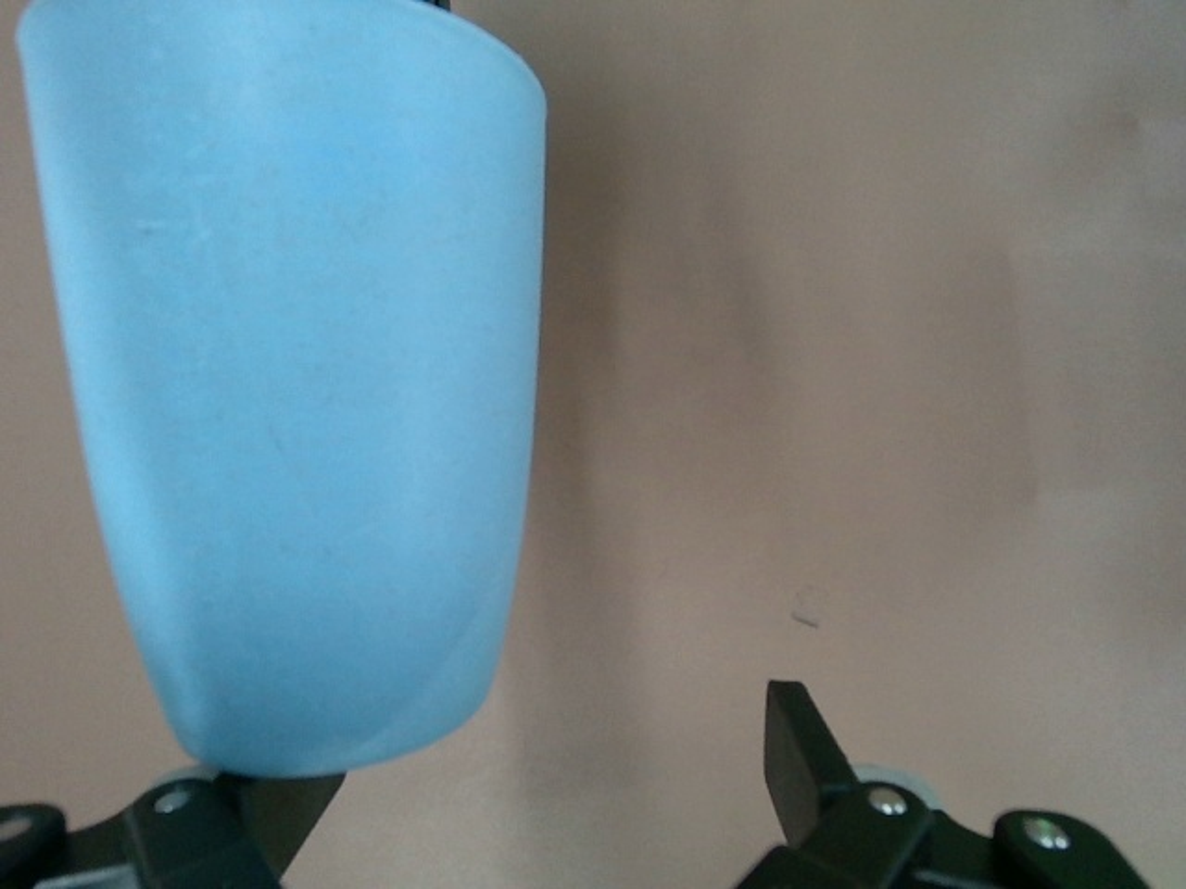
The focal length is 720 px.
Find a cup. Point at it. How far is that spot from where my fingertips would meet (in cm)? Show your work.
Where the fingertips would meet: at (553, 723), depth ≈ 16.4 cm
Cup: at (293, 186), depth ≈ 9.4 cm
Ahead = object depth - fingertip depth = 9.4 - 16.4 = -7.0 cm
Right of the fingertips ≈ -3.0 cm
Down from the fingertips ≈ -9.7 cm
Straight-line distance = √(ahead² + right² + down²) = √((-7.0)² + (-3.0)² + (-9.7)²) = 12.3 cm
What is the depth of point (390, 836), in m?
0.423
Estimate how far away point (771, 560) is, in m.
0.458
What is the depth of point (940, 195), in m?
0.480
